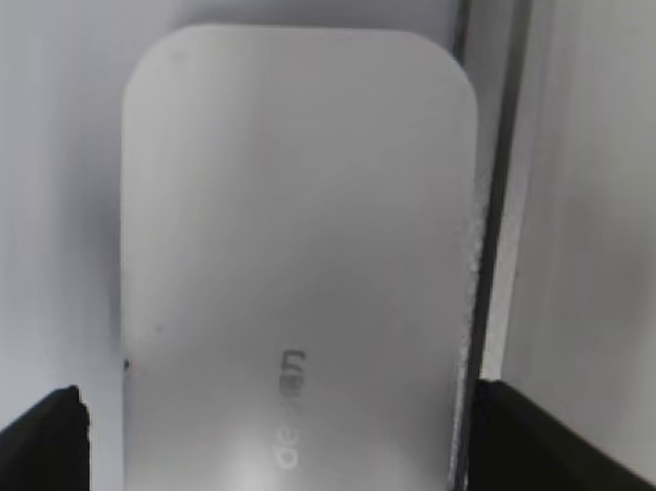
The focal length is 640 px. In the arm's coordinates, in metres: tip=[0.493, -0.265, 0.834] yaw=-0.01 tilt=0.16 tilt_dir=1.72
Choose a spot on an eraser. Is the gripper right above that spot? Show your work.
Eraser: pixel (298, 341)
Where the gripper would land: (275, 427)
Offset right in the picture ~ 0.004 m
Offset up in the picture ~ 0.017 m
Picture right, in the arm's axes = (cos(yaw), sin(yaw)) = (cos(-0.01), sin(-0.01)) = (1.000, -0.010)
Picture up, in the arm's axes = (-sin(yaw), cos(yaw)) = (0.010, 1.000)
Move = offset right * picture right + offset up * picture up = 0.004 * (1.000, -0.010) + 0.017 * (0.010, 1.000) = (0.004, 0.017) m
New position = tip + move = (0.493, -0.265) + (0.004, 0.017) = (0.497, -0.248) m
Length of the move = sqrt(0.004**2 + 0.017**2) = 0.017 m
Lined up (within 0.02 m)? 0.017 < 0.02, so yes
